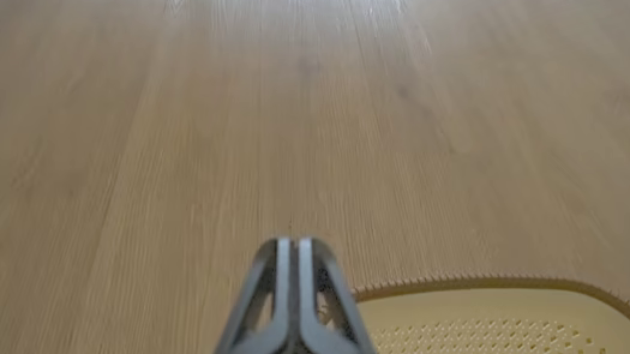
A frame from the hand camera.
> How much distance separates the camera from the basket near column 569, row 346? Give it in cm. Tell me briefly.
The basket near column 569, row 346 has a depth from the camera of 51.0 centimeters.
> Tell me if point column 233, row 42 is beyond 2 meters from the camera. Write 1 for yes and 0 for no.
0
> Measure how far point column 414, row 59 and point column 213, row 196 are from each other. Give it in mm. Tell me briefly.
Going straight from point column 414, row 59 to point column 213, row 196 covers 502 millimeters.
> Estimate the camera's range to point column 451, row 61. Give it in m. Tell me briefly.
Relative to the camera, point column 451, row 61 sits at a depth of 1.081 meters.
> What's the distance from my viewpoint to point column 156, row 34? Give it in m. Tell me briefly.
Point column 156, row 34 lies at roughly 1.054 meters from the camera.
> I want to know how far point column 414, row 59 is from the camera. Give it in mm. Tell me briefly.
In camera coordinates, point column 414, row 59 has a depth of 1075 millimeters.
